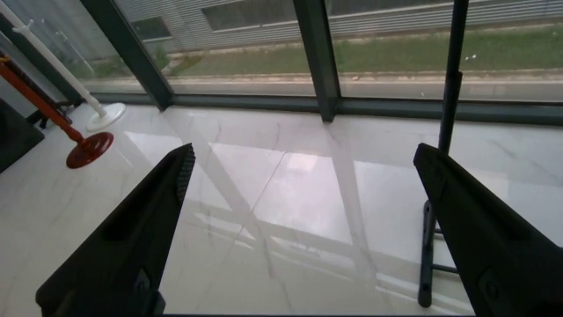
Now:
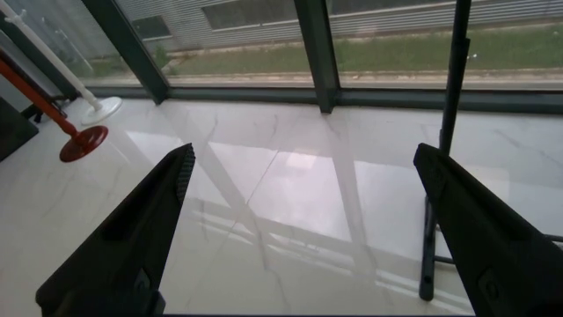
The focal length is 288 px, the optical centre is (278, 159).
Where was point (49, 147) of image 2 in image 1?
[55, 153]
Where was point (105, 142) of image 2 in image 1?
[110, 148]
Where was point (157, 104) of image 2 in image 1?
[161, 111]
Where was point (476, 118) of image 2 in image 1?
[473, 128]
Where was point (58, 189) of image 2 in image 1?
[66, 195]
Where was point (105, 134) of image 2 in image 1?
[110, 140]
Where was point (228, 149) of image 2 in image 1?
[232, 156]
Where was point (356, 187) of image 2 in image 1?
[357, 195]
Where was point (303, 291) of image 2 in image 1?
[306, 296]
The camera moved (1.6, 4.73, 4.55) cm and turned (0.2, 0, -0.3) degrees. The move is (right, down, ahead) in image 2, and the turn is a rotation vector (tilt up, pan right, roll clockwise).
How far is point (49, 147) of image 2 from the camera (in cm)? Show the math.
Match in image 1: (55, 153)
Lens distortion: small
With the camera's turn undone = (55, 153) rotated by (-0.2, 0, 0.3) degrees = (55, 153)
Shift in x = 55 - 49 = 6 px, too small to triangulate
Depth by eye ~ 237.8 cm
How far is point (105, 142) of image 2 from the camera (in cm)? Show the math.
Match in image 1: (110, 148)
Lens distortion: small
With the camera's turn undone = (110, 148) rotated by (-0.2, 0, 0.3) degrees = (110, 148)
Shift in y = 148 - 142 = 6 px, too small to triangulate
Depth by eye ~ 215.8 cm
